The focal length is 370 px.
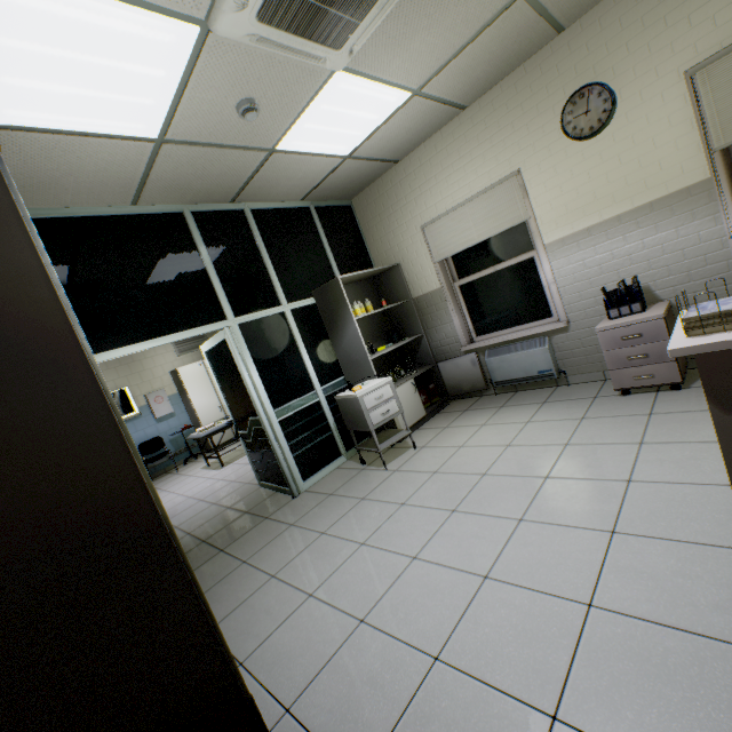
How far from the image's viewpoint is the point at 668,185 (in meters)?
3.17

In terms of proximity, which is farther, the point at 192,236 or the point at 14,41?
the point at 192,236

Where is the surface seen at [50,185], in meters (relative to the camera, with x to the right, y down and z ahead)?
(-2.36, -1.35, 2.74)

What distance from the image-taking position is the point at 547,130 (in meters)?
3.61

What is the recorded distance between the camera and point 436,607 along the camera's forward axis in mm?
1879

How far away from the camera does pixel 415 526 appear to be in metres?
2.64

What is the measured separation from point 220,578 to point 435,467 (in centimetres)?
205

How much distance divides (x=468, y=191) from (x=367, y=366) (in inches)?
93.5

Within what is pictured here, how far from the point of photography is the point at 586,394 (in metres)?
3.81

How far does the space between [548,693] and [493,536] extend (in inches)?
36.5

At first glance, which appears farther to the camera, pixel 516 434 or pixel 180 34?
pixel 516 434

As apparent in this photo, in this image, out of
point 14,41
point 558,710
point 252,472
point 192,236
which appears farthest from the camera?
point 252,472

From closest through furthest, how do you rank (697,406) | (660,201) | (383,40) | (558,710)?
(558,710) < (383,40) < (697,406) < (660,201)

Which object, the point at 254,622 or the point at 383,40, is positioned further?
the point at 383,40

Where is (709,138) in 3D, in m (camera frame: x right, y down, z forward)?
(2.73, -1.81, 2.91)

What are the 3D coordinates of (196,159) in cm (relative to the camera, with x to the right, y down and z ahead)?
(-143, -174, 309)

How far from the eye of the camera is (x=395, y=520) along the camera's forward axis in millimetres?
2816

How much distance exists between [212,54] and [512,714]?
3.51m

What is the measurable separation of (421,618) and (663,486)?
1.57 m

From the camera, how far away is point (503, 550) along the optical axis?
82.4 inches

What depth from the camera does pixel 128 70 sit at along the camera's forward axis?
6.78ft

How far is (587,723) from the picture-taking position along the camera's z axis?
120 centimetres

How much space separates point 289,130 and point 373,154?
134 cm
